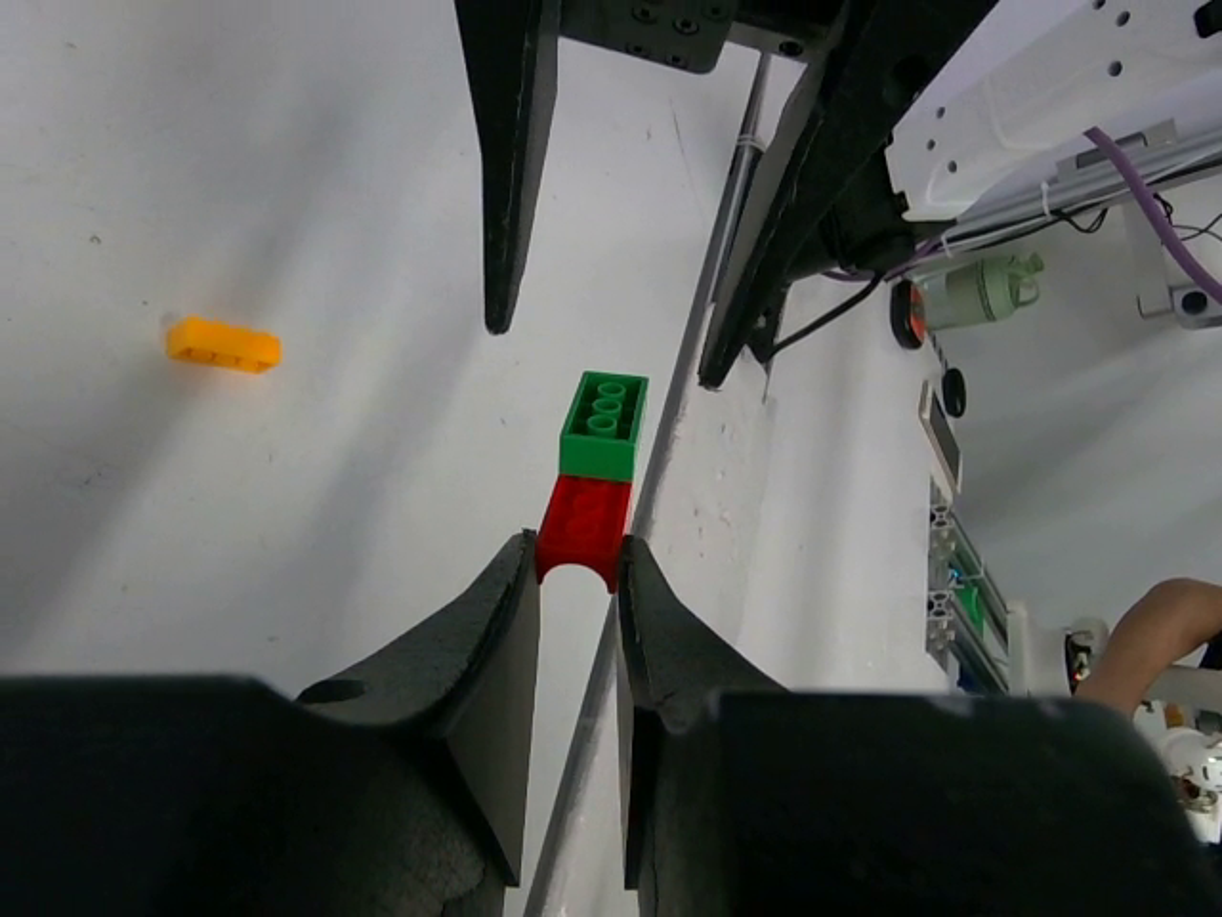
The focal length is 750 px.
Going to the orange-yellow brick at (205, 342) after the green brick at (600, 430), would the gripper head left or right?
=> left
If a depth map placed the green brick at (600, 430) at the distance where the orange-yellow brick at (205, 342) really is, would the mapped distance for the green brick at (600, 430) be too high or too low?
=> too high
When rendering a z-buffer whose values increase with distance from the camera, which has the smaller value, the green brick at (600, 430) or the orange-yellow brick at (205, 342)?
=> the green brick
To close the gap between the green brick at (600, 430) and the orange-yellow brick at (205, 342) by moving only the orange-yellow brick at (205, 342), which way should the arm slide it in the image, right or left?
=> right
